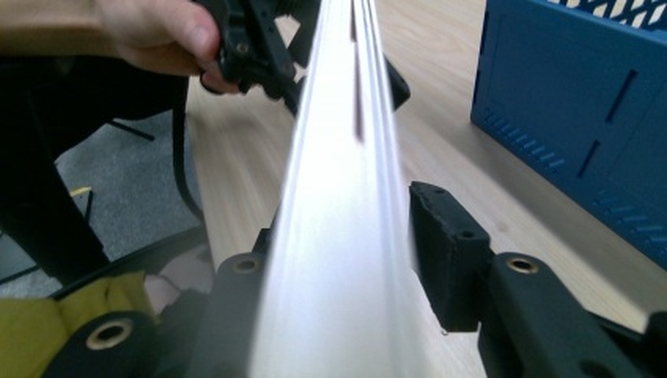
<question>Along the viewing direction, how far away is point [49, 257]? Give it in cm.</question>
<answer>About 39.2 centimetres.</answer>
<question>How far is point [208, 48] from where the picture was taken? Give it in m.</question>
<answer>About 0.170 metres.</answer>
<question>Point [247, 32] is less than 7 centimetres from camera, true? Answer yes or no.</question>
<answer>No.</answer>
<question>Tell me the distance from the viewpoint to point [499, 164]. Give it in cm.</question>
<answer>About 21.2 centimetres.</answer>
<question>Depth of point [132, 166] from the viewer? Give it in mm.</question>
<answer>About 1526 millimetres.</answer>
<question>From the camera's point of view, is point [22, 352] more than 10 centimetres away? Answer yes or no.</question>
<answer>Yes.</answer>
